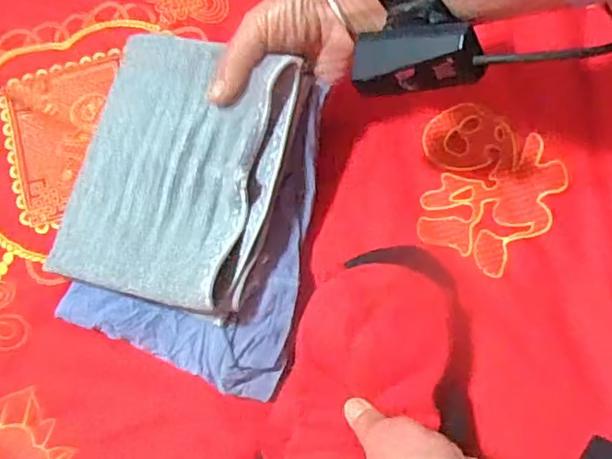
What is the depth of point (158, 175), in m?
0.371
